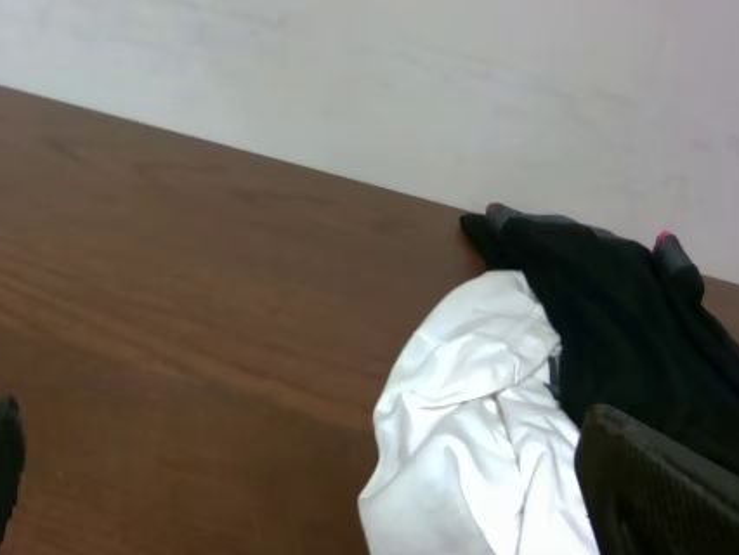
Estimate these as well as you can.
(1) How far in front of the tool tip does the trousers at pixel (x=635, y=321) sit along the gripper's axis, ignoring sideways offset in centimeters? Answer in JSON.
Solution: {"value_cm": 27.6}
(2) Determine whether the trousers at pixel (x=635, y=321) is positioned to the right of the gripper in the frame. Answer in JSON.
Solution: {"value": true}
